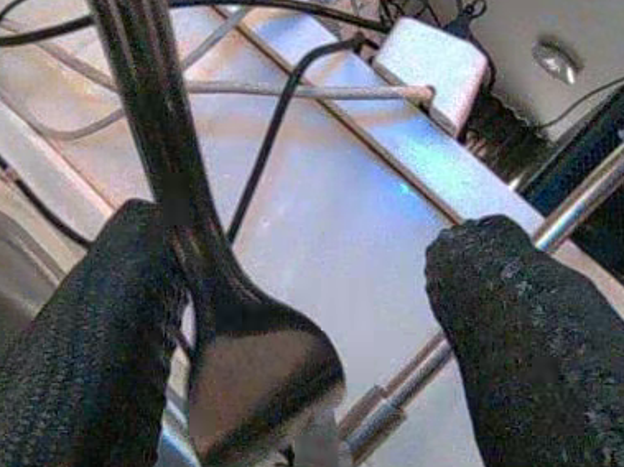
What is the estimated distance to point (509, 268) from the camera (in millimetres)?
86

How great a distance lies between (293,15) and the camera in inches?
17.53

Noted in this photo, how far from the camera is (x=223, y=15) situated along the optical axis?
1.476ft

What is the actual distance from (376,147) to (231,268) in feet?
1.201

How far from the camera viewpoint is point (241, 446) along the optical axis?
0.113 meters

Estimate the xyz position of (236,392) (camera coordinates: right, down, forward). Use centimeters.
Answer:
(-1.2, 2.6, 10.8)

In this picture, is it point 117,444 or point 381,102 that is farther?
point 381,102

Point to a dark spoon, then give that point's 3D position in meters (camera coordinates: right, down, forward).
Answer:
[236, 372], at (-0.012, 0.022, 0.106)

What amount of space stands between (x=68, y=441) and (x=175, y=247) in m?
0.034

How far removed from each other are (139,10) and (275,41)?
393 mm

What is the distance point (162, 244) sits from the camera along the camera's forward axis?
9.4cm

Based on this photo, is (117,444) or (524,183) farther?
(524,183)

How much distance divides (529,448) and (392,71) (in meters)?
0.369

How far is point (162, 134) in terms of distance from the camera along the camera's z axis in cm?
7.5

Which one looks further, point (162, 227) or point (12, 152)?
point (12, 152)

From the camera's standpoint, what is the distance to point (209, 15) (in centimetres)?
45.5

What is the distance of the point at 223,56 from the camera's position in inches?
17.78

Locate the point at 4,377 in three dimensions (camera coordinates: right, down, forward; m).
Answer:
(-0.031, 0.015, 0.066)
